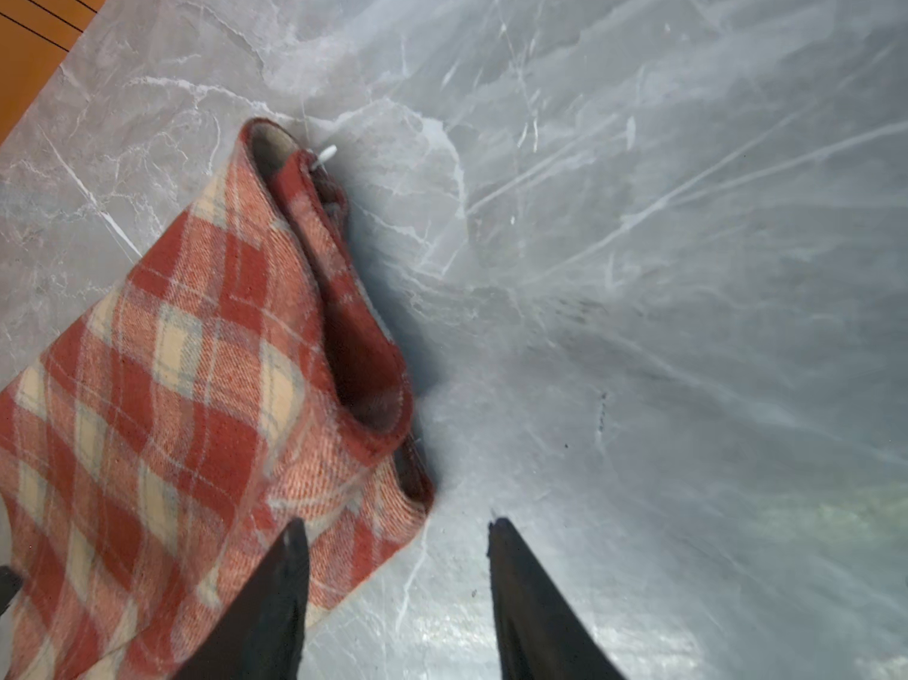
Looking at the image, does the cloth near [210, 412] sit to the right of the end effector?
no
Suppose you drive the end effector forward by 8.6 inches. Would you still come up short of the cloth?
no
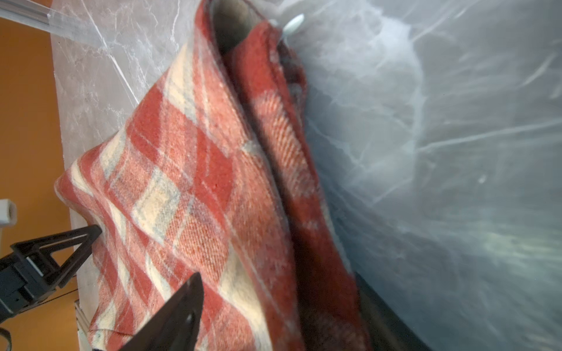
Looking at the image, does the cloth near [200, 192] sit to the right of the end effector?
no
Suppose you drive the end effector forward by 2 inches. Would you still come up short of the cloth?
no
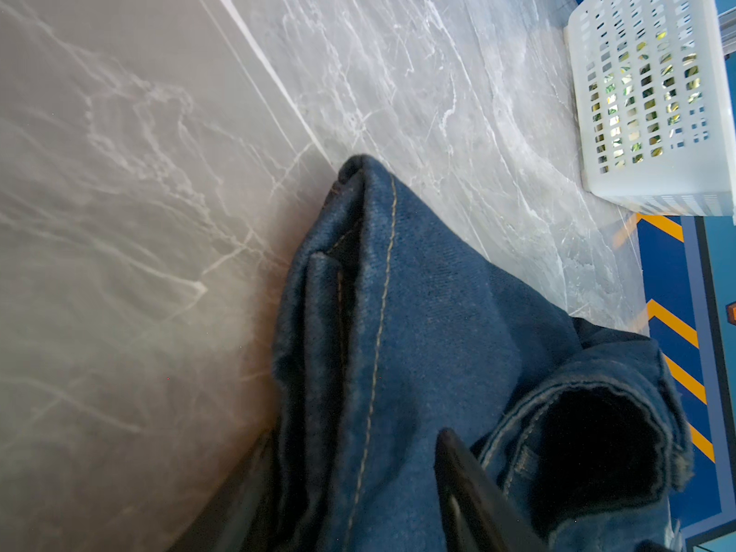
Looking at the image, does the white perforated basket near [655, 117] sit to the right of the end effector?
yes
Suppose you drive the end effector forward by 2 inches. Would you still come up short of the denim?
no
